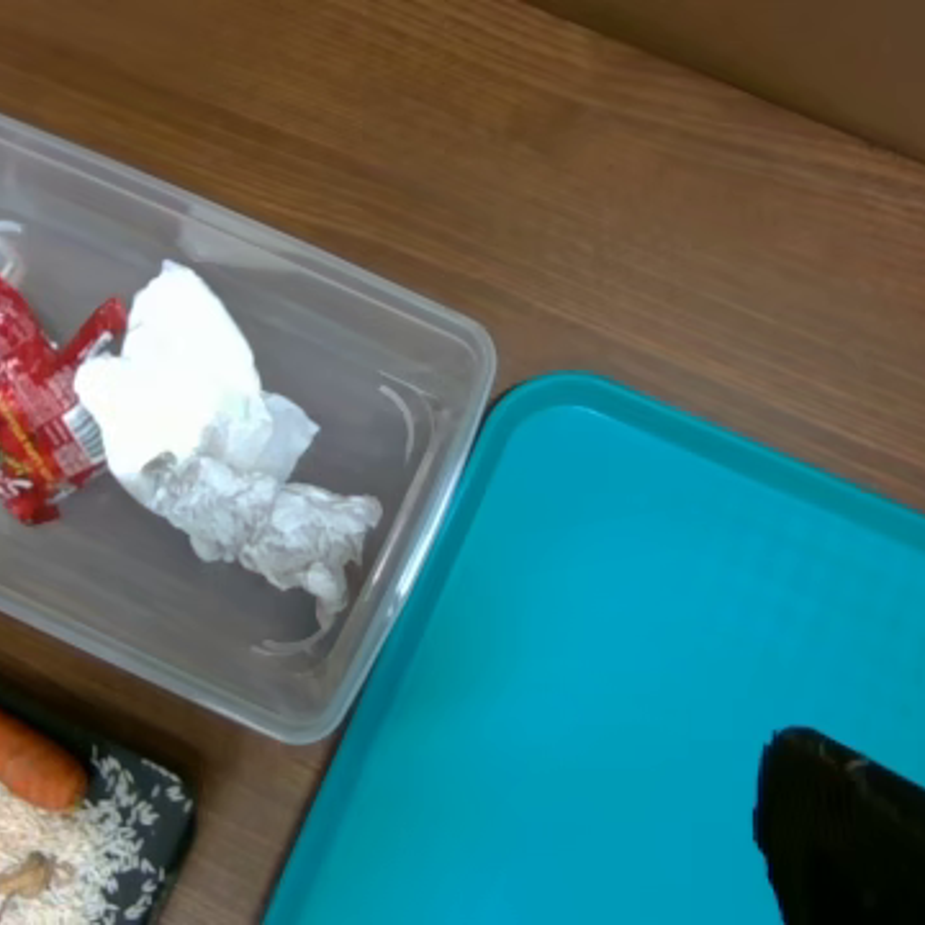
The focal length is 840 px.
[request] How far must the end effector move forward until its tips are level with the carrot at pixel (x=29, y=761)? Round it.
[reply] approx. 22 cm
[request] Along the direction of approach, how far does the red wrapper at pixel (x=34, y=427) lie ahead of the tips? Round it.
[reply] approx. 30 cm
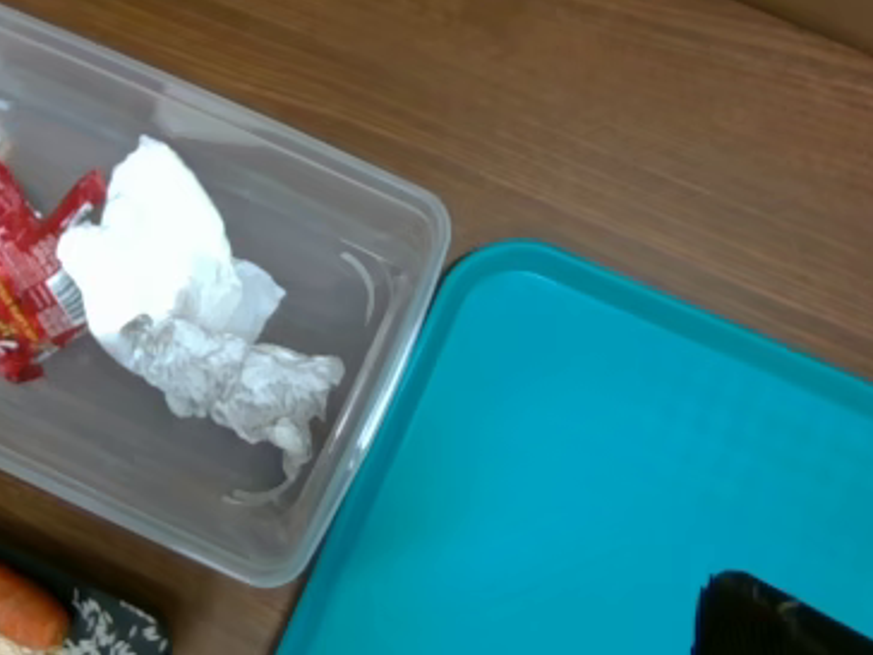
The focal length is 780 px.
[request] How far must the end effector move forward until its tips are level with the red wrapper at pixel (x=20, y=296)? Round it.
[reply] approx. 30 cm
[request] Along the direction of approach, how far does the carrot at pixel (x=15, y=603) lie ahead of the tips? Round it.
[reply] approx. 22 cm
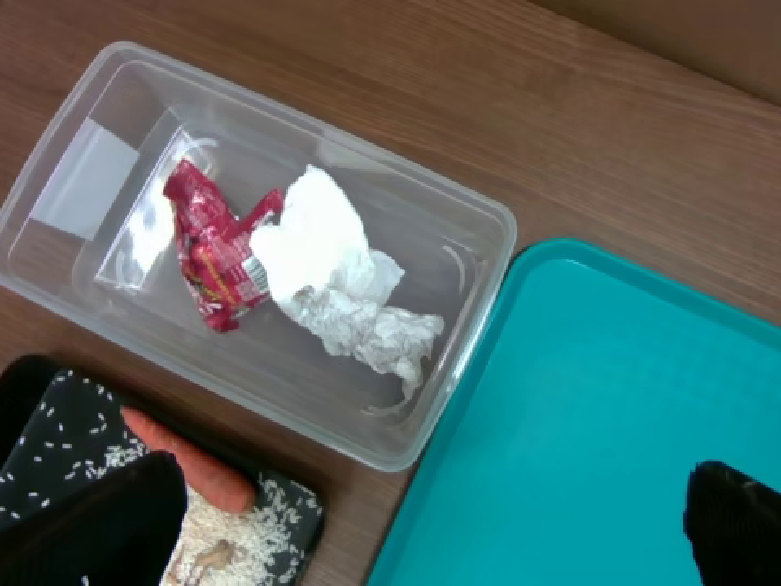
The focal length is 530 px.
[request] How far must the end effector move forward until its tips are level with the carrot at pixel (x=220, y=485)? Round it.
[reply] approx. 22 cm
[request] Along the direction of approach, how far does the red wrapper at pixel (x=225, y=274) lie ahead of the tips? Round it.
[reply] approx. 30 cm
